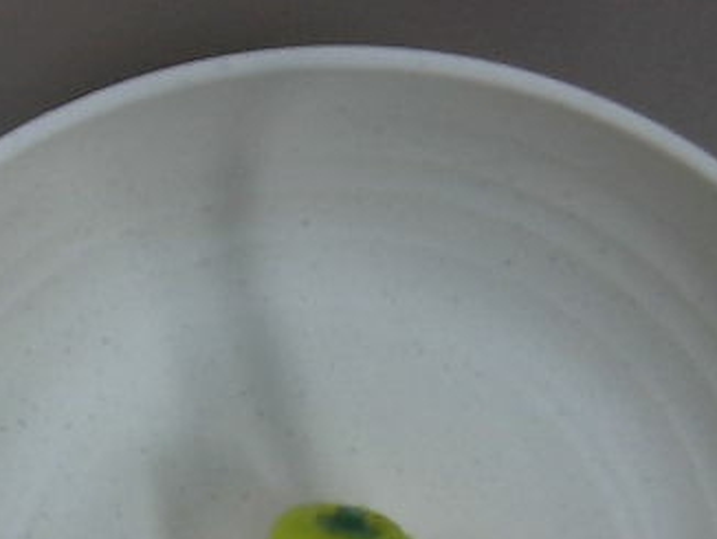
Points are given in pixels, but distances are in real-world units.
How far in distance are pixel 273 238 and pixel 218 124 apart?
2.3cm

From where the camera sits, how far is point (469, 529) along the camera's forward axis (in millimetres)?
180

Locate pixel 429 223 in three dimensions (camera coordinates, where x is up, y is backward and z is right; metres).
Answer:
(0.007, -0.172, 0.012)

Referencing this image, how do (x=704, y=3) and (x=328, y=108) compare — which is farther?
(x=704, y=3)

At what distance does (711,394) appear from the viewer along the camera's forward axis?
178mm

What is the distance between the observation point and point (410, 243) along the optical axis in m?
0.173

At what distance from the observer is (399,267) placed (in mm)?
174

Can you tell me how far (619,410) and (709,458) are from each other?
0.017m

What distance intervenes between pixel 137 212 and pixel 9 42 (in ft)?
0.118

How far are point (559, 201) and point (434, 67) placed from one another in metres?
0.033

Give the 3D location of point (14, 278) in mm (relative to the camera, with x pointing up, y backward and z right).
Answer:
(-1, -160, -55)

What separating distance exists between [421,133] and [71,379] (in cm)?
7.0

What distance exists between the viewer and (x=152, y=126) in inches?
6.04

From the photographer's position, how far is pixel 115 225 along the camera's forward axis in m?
0.164

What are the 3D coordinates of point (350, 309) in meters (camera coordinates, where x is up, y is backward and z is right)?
(-0.007, -0.174, -0.001)

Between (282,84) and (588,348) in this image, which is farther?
(588,348)

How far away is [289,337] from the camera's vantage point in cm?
17.4

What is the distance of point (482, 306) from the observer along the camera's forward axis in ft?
0.578

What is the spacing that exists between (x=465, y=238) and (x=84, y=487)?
0.253 feet

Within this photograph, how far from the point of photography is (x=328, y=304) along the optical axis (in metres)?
0.174
